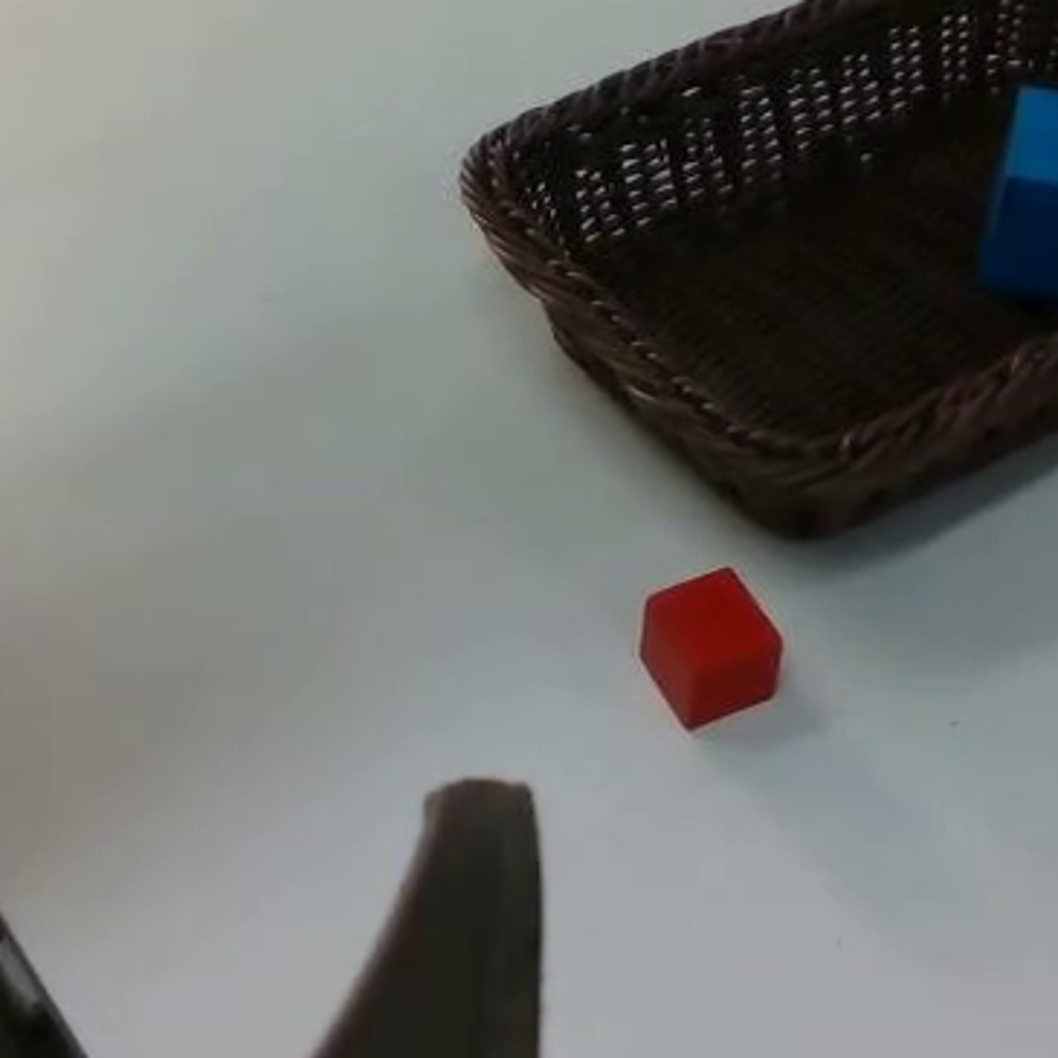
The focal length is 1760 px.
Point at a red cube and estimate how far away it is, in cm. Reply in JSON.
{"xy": [711, 644], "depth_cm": 48.9}
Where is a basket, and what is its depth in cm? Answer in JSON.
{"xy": [714, 407], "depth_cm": 51.7}
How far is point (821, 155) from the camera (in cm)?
66.3
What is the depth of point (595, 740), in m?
0.501
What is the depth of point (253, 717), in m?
0.512
